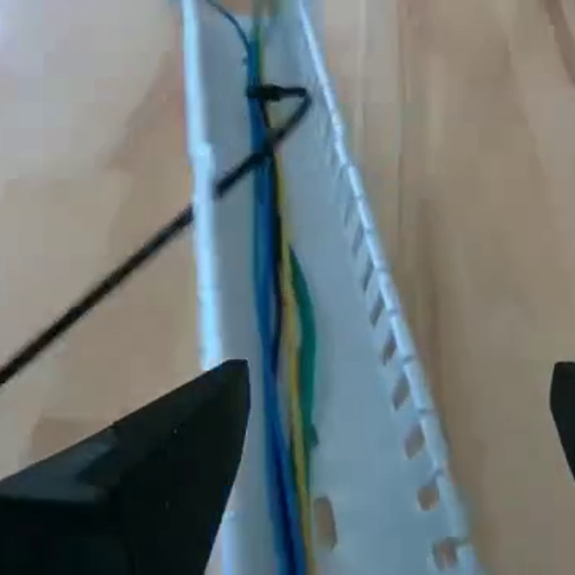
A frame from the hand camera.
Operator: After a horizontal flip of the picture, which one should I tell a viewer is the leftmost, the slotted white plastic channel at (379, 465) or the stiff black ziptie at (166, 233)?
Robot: The slotted white plastic channel.
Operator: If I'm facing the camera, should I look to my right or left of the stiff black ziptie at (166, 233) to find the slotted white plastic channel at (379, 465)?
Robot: Left.
